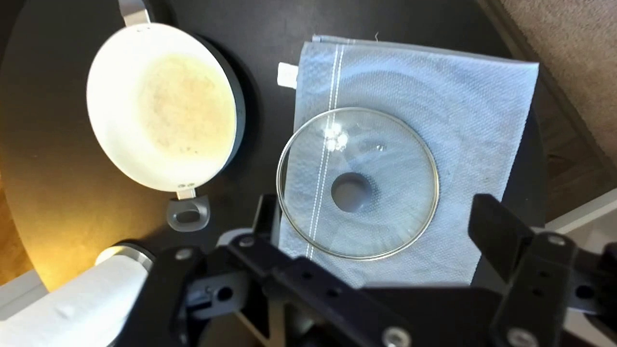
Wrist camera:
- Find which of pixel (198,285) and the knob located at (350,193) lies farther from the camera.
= knob located at (350,193)
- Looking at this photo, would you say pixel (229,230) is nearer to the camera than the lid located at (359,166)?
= nope
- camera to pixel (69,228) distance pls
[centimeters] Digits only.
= 78.9
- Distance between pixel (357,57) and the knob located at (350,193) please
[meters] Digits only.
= 0.209
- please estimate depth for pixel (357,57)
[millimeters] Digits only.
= 542
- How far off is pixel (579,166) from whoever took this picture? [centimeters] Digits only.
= 140.0
